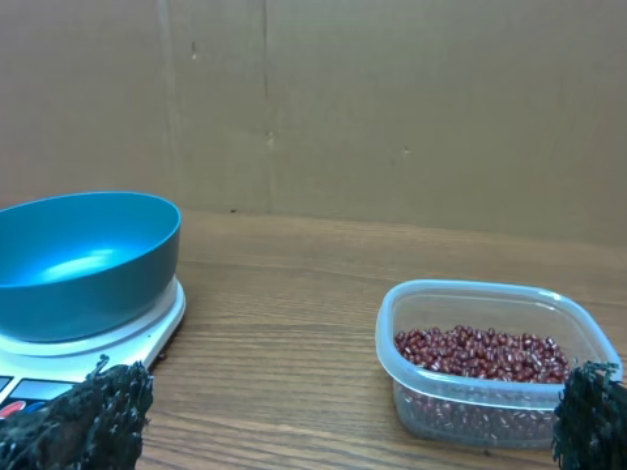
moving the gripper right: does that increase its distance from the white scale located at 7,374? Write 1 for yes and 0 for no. 1
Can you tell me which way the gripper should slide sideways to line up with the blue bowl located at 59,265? Left
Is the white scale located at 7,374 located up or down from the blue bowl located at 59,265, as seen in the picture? Down
